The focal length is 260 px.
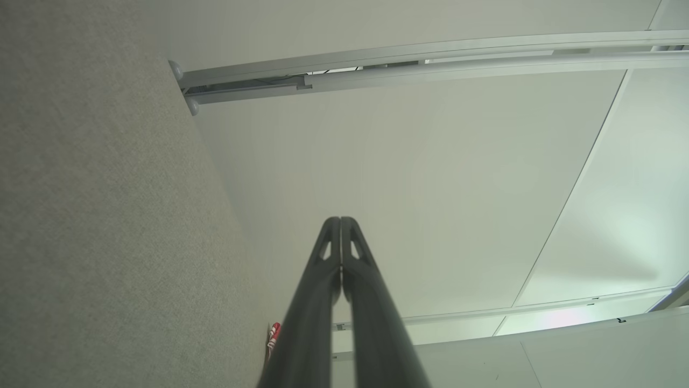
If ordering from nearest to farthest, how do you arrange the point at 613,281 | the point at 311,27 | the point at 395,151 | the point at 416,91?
the point at 311,27, the point at 416,91, the point at 395,151, the point at 613,281

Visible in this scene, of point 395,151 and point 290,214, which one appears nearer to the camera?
point 395,151

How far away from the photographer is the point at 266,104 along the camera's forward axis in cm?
60.4

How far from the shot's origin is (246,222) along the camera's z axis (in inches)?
31.71

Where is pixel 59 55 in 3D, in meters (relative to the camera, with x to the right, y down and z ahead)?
(-0.178, -0.094, 0.153)

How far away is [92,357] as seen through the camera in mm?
155

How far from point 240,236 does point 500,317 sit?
1204 mm

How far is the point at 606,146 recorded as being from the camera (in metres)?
0.68

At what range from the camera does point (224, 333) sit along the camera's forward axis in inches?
12.92

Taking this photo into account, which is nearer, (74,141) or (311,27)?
(74,141)

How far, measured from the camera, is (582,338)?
1104mm

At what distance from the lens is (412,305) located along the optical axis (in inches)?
42.90

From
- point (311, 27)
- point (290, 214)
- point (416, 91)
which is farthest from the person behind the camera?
point (290, 214)

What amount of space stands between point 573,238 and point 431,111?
2.365ft

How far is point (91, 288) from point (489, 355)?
4.498ft

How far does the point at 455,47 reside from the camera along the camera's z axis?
0.55 m

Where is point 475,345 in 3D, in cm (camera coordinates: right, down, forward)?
(58.3, 62.5, 114.5)

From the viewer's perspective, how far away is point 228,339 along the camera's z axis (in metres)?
0.34

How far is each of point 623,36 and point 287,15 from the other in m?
0.71

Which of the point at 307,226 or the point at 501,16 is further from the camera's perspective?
the point at 307,226

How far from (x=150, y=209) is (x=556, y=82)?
815 millimetres

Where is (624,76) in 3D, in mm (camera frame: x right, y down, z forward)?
(663, -303, 580)

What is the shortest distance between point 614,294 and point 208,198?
1631mm
